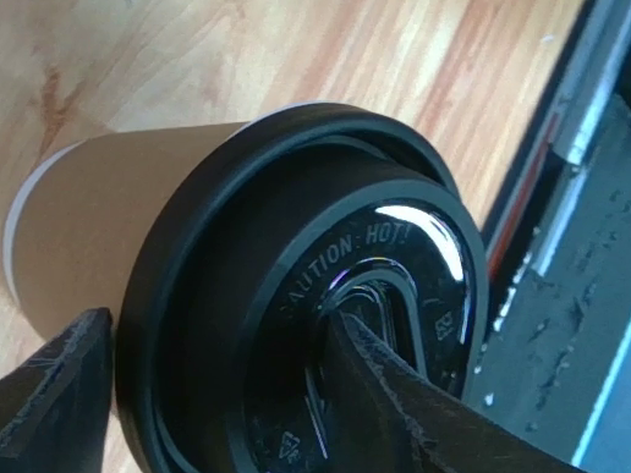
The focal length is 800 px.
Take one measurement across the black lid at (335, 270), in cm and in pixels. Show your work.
True size ~ 8.7 cm
Endpoints: (143, 468), (442, 162)
Apparent size = sqrt((442 - 143)**2 + (468 - 162)**2) = 428 px
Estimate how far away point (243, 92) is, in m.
0.257
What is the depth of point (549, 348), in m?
0.400
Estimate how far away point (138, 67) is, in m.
0.232
